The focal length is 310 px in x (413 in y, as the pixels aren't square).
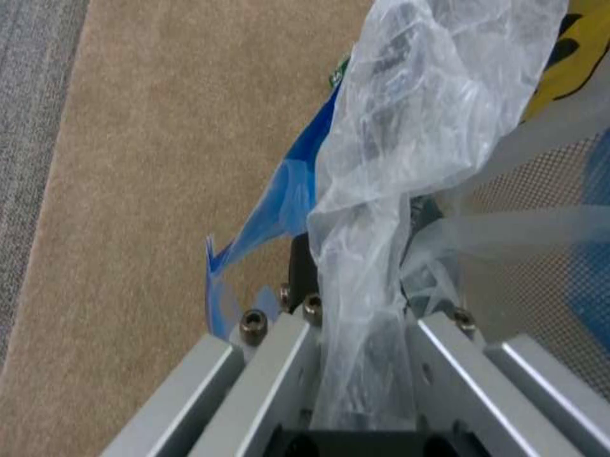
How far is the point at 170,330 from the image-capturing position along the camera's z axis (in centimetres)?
37.5

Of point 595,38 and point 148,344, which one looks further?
point 148,344

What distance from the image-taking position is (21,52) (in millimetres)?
464

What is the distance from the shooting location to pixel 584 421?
0.200 ft

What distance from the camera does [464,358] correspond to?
77 millimetres

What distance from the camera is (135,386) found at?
0.35 meters

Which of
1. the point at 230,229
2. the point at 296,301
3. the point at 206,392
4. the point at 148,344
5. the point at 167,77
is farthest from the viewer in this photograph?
the point at 167,77

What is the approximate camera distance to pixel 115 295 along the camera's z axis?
14.92 inches

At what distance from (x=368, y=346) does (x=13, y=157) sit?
0.54m

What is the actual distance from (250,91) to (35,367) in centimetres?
38.7

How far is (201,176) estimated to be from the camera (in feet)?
1.44

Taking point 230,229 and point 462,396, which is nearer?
point 462,396

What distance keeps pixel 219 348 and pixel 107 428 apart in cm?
35.1

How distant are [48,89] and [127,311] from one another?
29.4cm

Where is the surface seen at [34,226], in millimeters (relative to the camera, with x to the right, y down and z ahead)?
(-349, -4, 394)

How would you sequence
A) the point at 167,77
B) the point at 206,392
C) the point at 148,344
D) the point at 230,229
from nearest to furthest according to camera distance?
the point at 206,392 < the point at 148,344 < the point at 230,229 < the point at 167,77

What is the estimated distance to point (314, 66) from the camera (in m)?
0.53

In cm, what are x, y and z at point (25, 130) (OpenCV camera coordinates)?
(-39.4, -10.6, 43.0)

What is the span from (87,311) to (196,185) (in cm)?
17.6

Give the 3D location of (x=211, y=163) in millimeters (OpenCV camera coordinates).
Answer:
(-135, -73, 448)

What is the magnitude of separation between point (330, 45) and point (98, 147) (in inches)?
15.36

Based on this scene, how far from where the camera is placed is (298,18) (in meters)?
0.56

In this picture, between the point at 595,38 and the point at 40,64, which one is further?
the point at 40,64
